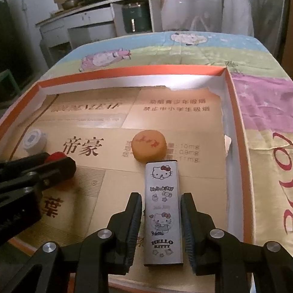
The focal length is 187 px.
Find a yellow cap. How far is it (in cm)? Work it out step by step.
Position in the image: (149, 144)
Endpoints: (131, 150), (166, 142)
Size in the image = sqrt((166 - 131)^2 + (150 - 142)^2) = 36 px
Actual size: about 3.0 cm
Depth = focal length * actual size / size in the image = 187 * 3.0 / 36 = 15.6 cm
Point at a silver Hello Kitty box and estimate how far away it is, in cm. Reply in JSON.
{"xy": [162, 212], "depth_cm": 11.9}
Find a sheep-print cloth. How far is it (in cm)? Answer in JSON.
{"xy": [286, 130], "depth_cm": 17.3}
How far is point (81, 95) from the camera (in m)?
0.250
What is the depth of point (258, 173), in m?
0.145
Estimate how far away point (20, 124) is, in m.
0.223
